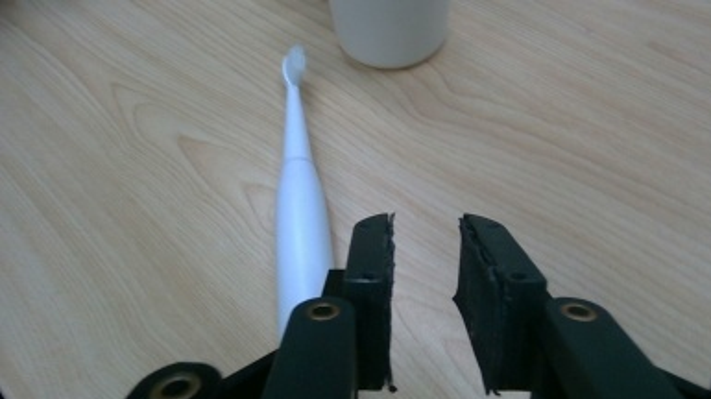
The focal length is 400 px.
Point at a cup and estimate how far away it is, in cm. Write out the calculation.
Pixel: (390, 32)
Edges: (337, 34), (445, 34)
Apparent size = 445 - 337 = 108 px
Actual size ~ 6.5 cm
Depth = focal length * actual size / apparent size = 400 * 6.5 / 108 = 24.1 cm
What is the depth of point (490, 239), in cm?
9.1
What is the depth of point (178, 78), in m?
0.251
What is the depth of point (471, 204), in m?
0.197
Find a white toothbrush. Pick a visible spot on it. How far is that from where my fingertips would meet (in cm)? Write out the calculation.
Where the fingertips would meet: pixel (422, 244), depth ~ 11.2 cm
White toothbrush: pixel (305, 261), depth ~ 17.4 cm
Ahead = object depth - fingertip depth = 17.4 - 11.2 = 6.2 cm
Right of the fingertips ~ -4.6 cm
Down from the fingertips ~ 1.1 cm
Distance = sqrt(ahead**2 + right**2 + down**2) = sqrt(6.2**2 + (-4.6)**2 + 1.1**2) = 7.8 cm
